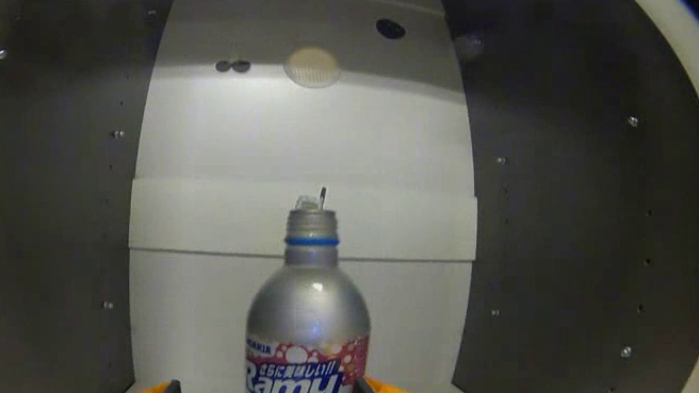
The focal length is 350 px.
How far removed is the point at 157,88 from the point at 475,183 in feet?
1.101

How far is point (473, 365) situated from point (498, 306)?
7.5 cm

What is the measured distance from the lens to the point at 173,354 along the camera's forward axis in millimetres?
235

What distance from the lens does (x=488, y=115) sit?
0.327m

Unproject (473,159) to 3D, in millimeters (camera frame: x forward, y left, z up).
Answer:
(350, -135, 47)

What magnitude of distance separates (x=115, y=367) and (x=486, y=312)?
343mm

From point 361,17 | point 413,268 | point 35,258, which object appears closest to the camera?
point 35,258

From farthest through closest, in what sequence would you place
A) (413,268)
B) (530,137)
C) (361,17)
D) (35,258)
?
(361,17), (413,268), (530,137), (35,258)

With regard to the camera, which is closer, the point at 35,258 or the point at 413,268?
the point at 35,258

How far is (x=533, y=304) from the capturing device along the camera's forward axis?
234 mm

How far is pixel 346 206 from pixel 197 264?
140 mm

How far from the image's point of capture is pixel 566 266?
0.682ft

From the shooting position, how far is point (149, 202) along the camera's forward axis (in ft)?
0.840

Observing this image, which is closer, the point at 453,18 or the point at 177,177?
the point at 177,177

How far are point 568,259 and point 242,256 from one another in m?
0.258

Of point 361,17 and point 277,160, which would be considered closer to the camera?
point 277,160

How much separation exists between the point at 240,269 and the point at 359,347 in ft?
0.527

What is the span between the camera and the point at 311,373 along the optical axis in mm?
123

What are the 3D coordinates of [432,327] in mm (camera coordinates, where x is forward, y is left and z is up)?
(297, -84, -137)

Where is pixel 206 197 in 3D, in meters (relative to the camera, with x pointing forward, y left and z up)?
(0.269, 0.120, 0.001)

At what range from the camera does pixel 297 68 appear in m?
0.316

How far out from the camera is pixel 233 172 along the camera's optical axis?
280 mm

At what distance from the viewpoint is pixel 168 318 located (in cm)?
24.1
